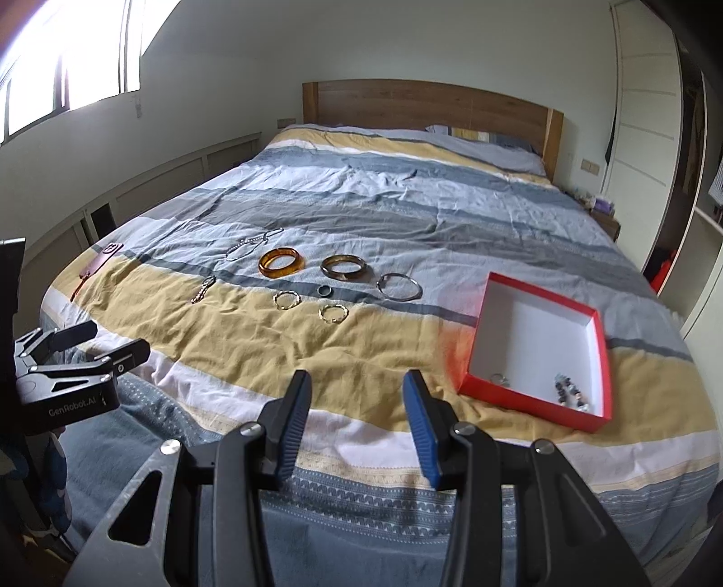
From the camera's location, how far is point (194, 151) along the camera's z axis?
4.569 ft

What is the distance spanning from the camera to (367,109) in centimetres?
159.1

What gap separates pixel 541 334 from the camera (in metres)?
0.345

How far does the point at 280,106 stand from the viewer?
1.752 meters

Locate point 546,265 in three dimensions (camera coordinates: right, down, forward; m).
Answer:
(0.401, -0.082, 0.487)

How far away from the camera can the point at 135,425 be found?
0.680ft

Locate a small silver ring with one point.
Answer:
[499, 379]

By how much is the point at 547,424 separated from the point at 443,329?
18.6 centimetres

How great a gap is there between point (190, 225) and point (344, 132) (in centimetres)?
123.0

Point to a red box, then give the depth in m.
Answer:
(479, 352), 0.331 m

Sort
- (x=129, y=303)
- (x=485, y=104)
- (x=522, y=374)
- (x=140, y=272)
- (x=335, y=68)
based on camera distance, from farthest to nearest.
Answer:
(x=335, y=68) > (x=485, y=104) > (x=140, y=272) > (x=129, y=303) > (x=522, y=374)

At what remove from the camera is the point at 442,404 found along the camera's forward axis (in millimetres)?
93

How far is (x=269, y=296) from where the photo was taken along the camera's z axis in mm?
407

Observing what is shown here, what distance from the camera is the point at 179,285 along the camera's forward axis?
1.398 ft

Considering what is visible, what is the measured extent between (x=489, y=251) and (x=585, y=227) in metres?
0.597

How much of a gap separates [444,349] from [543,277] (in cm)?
29.7

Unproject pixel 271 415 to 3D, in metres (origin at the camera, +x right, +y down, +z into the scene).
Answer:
(-0.029, 0.038, 0.086)

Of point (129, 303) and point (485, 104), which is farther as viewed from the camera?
point (485, 104)

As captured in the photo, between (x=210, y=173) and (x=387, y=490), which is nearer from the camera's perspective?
(x=387, y=490)
